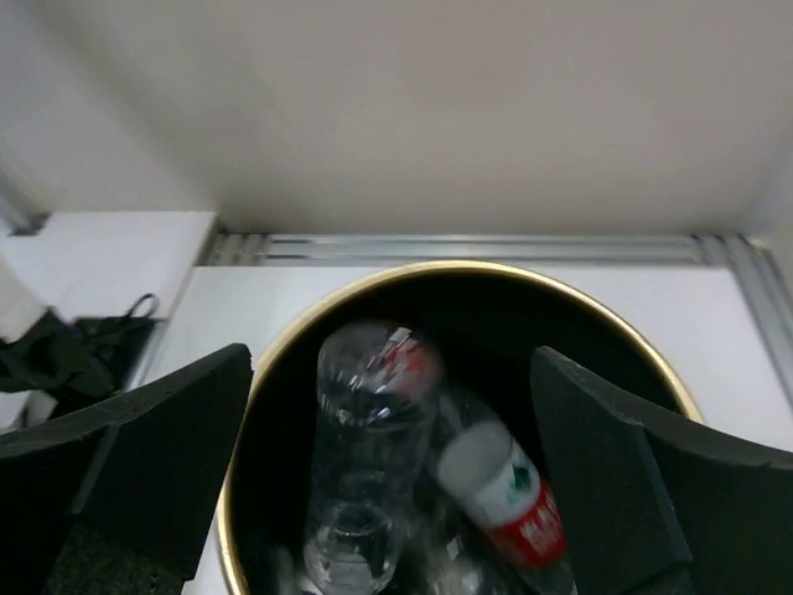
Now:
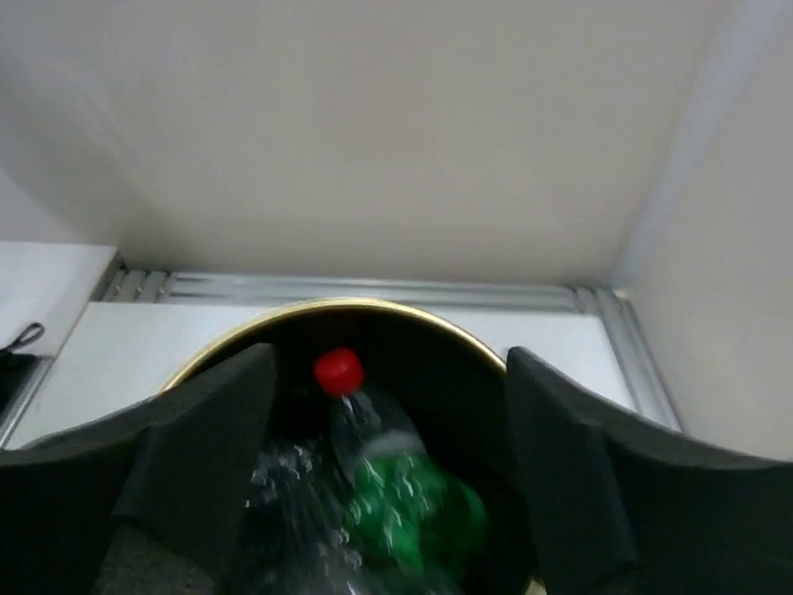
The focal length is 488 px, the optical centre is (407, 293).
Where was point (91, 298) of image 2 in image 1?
[194, 263]
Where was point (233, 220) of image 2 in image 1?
[323, 179]
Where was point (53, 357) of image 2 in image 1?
[167, 319]
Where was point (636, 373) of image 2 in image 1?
[778, 334]
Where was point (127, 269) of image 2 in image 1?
[226, 233]
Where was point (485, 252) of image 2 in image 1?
[592, 200]
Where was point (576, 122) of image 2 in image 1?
[711, 35]
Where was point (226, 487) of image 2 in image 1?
on the gripper
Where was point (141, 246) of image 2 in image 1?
[238, 210]
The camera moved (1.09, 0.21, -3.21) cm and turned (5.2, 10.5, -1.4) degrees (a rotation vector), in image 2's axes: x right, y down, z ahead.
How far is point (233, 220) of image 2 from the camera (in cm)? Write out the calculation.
Same point in image 1: (323, 179)
Lens distortion: small
With the camera's turn undone = (323, 179) rotated by (-5.2, -10.5, 1.4) degrees = (232, 217)
Shift in y = 217 - 220 = -3 px, too small to triangulate
Estimated depth ~ 65.2 cm
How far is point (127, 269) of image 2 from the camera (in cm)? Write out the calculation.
Same point in image 1: (226, 233)
Lens distortion: small
With the camera's turn undone = (226, 233) rotated by (-5.2, -10.5, 1.4) degrees = (119, 268)
Shift in x = 119 - 127 = -8 px, too small to triangulate
Estimated depth ~ 69.9 cm
